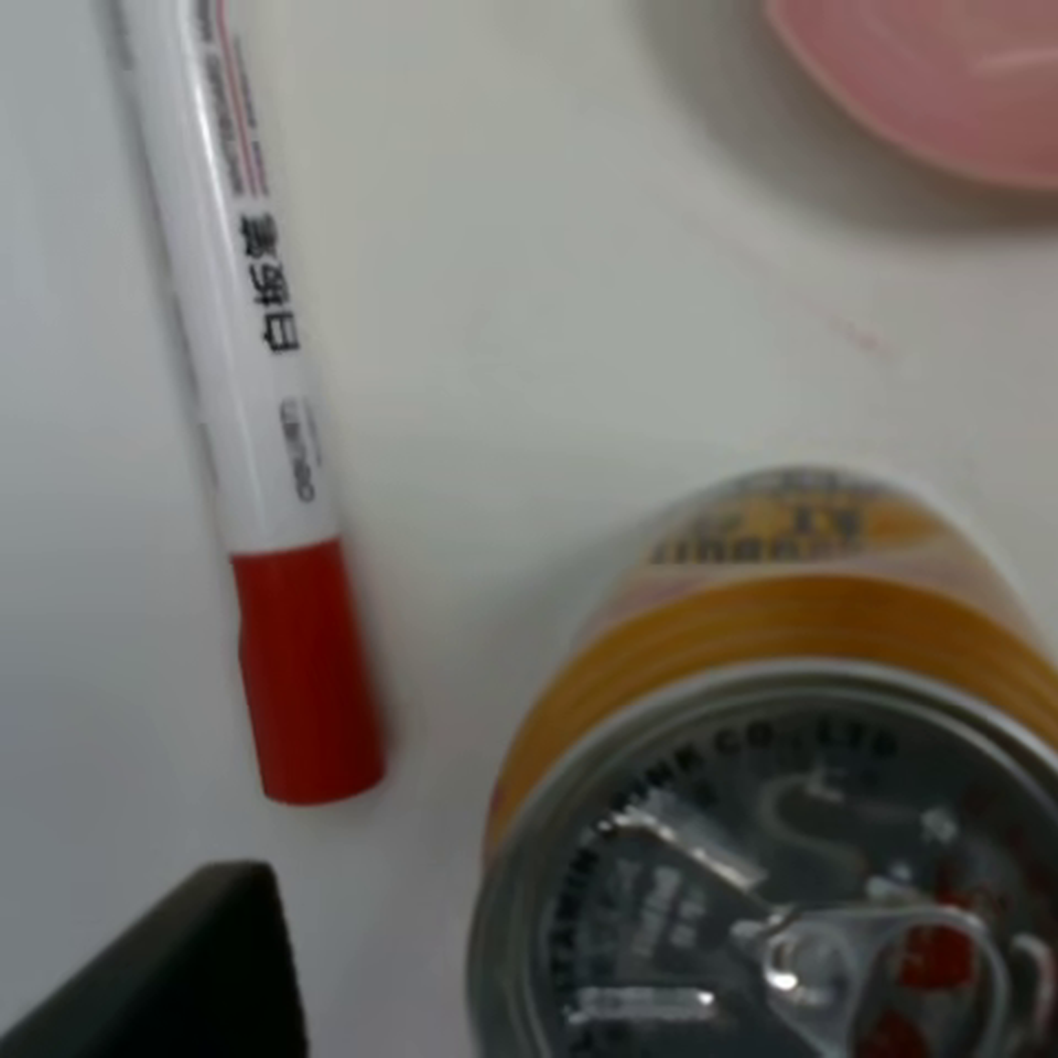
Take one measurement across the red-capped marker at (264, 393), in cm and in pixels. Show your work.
Real size ≈ 1.6 cm
Edges: (200, 406), (310, 385)
Size in the image = sqrt((310 - 200)^2 + (406 - 385)^2) = 112 px
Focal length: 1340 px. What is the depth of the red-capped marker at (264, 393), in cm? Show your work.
Depth = focal length * real size / size in the image = 1340 * 1.6 / 112 = 19.1 cm
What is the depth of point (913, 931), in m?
0.12
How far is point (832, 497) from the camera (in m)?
0.19
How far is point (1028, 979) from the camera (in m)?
0.12
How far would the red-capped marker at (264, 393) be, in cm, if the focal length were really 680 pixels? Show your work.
Depth = focal length * real size / size in the image = 680 * 1.6 / 112 = 9.7 cm
